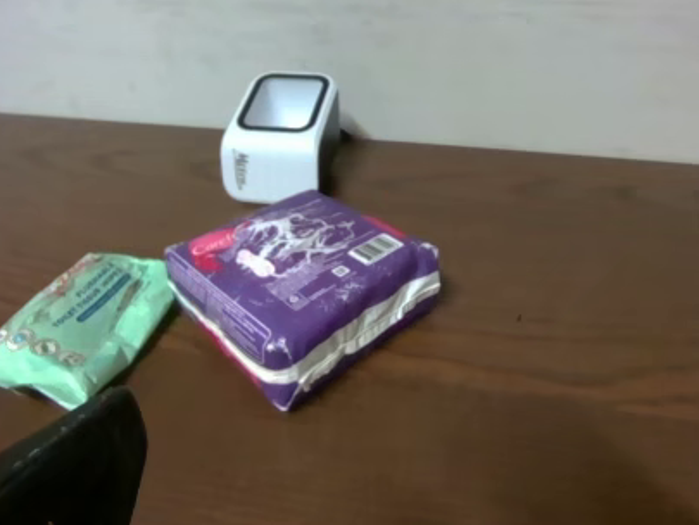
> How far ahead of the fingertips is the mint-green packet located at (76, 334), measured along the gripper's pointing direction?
18.6 centimeters
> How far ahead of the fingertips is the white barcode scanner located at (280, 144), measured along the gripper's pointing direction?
38.0 centimeters
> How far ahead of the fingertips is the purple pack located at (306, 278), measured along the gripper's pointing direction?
19.7 centimeters
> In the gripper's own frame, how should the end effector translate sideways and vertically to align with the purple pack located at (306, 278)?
Left by 5.9 centimeters, down by 8.6 centimeters
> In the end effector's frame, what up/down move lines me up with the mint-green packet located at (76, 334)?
Down by 11.6 centimeters
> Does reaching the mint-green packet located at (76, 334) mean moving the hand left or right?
Left
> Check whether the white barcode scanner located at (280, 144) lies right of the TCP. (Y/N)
N
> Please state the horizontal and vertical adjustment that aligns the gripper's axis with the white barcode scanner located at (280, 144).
Left by 11.2 centimeters, down by 6.4 centimeters
